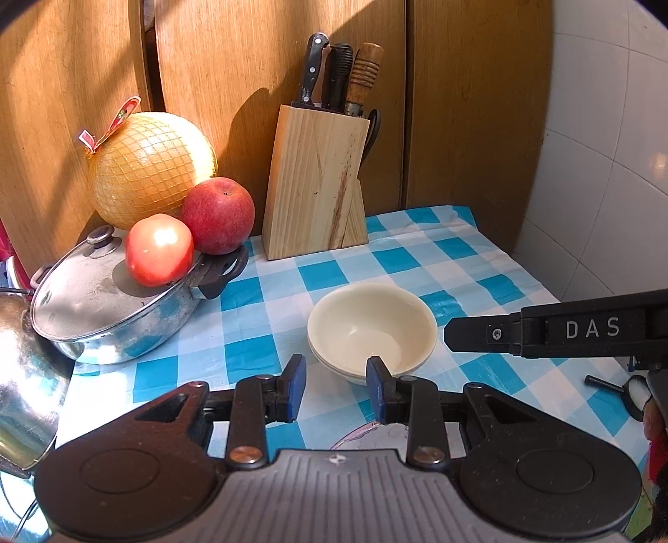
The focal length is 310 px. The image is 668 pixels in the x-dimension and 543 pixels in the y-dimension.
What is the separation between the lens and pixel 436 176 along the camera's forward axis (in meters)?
0.524

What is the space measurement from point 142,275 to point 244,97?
0.280m

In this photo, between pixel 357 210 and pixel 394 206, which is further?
pixel 394 206

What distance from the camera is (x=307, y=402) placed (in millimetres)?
266

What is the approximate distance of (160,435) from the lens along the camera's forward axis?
0.060 m

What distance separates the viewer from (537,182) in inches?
23.52

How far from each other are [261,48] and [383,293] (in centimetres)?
35.7

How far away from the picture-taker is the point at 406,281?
40.1 centimetres

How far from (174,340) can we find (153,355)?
31mm

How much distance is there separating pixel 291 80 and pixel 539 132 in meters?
0.544

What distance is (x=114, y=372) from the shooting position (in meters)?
0.280

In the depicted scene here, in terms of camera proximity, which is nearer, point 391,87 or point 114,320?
point 114,320

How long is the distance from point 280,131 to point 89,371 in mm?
380

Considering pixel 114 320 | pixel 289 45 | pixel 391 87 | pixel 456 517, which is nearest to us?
pixel 456 517

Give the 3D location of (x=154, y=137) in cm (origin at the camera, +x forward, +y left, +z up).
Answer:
(24.6, 18.2, 15.2)

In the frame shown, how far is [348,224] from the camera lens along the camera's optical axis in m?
0.448

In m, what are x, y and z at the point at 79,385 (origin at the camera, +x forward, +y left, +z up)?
(0.259, 0.300, -0.112)

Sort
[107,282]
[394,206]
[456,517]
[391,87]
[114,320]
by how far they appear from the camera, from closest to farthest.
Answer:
[456,517], [114,320], [107,282], [391,87], [394,206]

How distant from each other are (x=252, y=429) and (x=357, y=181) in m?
0.389

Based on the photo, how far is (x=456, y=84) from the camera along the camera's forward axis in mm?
415

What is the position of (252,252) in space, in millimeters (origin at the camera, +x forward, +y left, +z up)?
(462, 127, 56)

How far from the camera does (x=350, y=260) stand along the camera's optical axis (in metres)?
0.441

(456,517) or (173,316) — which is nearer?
(456,517)
